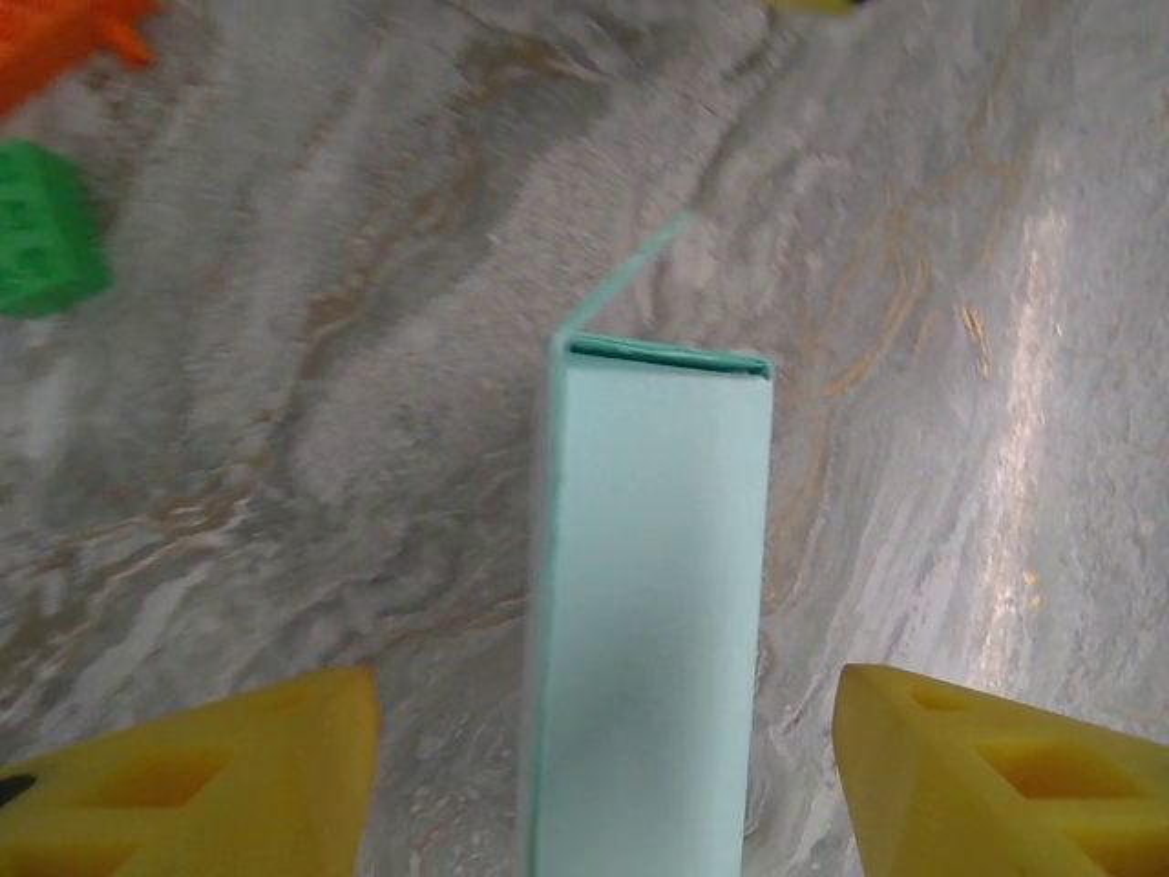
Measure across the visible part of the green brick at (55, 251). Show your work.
Real size ≈ 5.1 cm
Edge pixels: (55, 156), (55, 311)
Apparent size = 311 − 156 = 155 px
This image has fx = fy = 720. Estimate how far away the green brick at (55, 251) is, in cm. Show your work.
Distance from the camera = focal length × real size ÷ apparent size = 720 × 5.1 ÷ 155 = 23.7 cm
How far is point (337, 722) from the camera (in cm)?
8.1
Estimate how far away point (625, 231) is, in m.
0.23
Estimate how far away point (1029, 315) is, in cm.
22.2
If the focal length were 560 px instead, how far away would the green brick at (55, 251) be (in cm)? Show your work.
Distance from the camera = focal length × real size ÷ apparent size = 560 × 5.1 ÷ 155 = 18.4 cm
